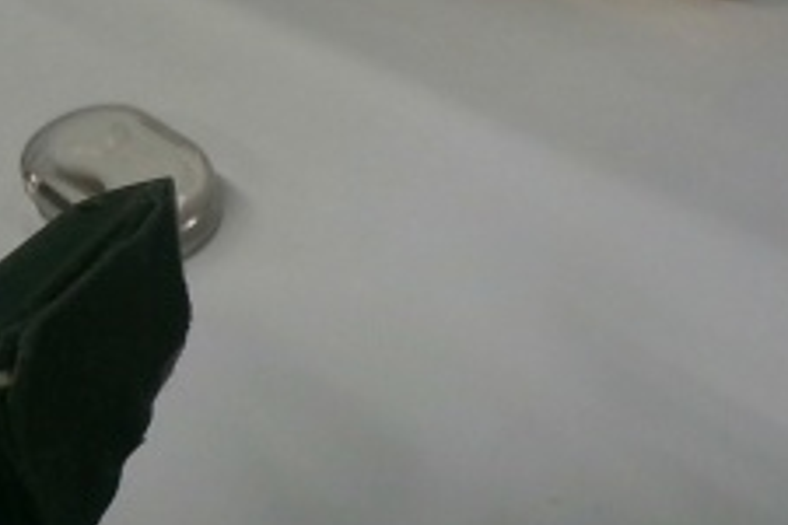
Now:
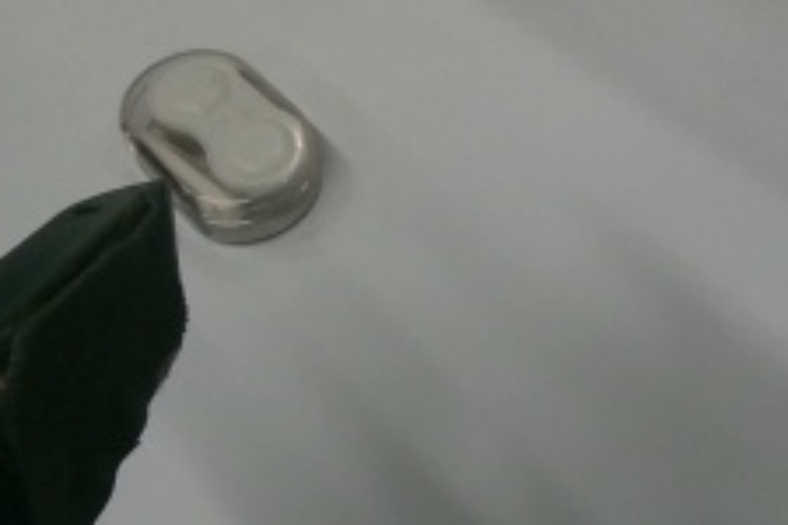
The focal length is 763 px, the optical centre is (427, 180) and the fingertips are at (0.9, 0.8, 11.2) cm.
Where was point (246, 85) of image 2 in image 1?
[146, 130]
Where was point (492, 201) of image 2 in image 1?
[389, 217]
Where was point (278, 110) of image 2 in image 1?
[178, 149]
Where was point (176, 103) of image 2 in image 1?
[77, 148]
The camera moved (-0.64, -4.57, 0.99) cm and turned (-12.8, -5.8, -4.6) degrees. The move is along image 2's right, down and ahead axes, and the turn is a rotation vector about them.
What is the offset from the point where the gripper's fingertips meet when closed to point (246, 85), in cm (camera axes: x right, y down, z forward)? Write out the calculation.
Match in image 1: (146, 130)
Lens distortion: small
With the camera's turn undone = (146, 130) rotated by (12.8, 5.8, 4.6) degrees = (233, -62)
Shift in y = -62 − 85 = -147 px
Pixels from centre = -62 − 180 = -242 px
Depth = (focal length × move down − pixels from centre × move ahead) ÷ shift = (763 × (-4.57) − (-242) × 0.99) ÷ (-147) = (-3486.91 − (-239.58)) ÷ (-147) = -3247.33 ÷ (-147) = 22.1 cm
Right of the camera = (x − centre x) × depth ÷ focal length = (246 − 427) × 22.1 ÷ 763 = -5.2 cm
Down from the camera = (y − centre y) × depth ÷ focal length = (85 − 180) × 22.1 ÷ 763 = -2.8 cm
Offset = (right, down, depth) − fingertips = (-5.2, -2.8, 22.1) − (0.9, 0.8, 11.2) = (-6.1, -3.6, 10.9) cm
If I closed now, would that point be between the fingertips? no
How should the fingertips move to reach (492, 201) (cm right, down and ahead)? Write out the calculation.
Match in image 1: (389, 217)
Lens distortion: small
With the camera's turn undone = (389, 217) rotated by (12.8, 5.8, 4.6) degrees = (471, 45)
Shift in y = 45 − 201 = -156 px
Pixels from centre = 45 − 180 = -135 px
Depth = (focal length × move down − pixels from centre × move ahead) ÷ shift = (763 × (-4.57) − (-135) × 0.99) ÷ (-156) = (-3486.91 − (-133.65)) ÷ (-156) = -3353.26 ÷ (-156) = 21.5 cm
Right of the camera = (x − centre x) × depth ÷ focal length = (492 − 427) × 21.5 ÷ 763 = 1.8 cm
Down from the camera = (y − centre y) × depth ÷ focal length = (201 − 180) × 21.5 ÷ 763 = 0.6 cm
Offset = (right, down, depth) − fingertips = (1.8, 0.6, 21.5) − (0.9, 0.8, 11.2) = (0.9, -0.2, 10.3) cm
If I closed now, would that point be between the fingertips? no
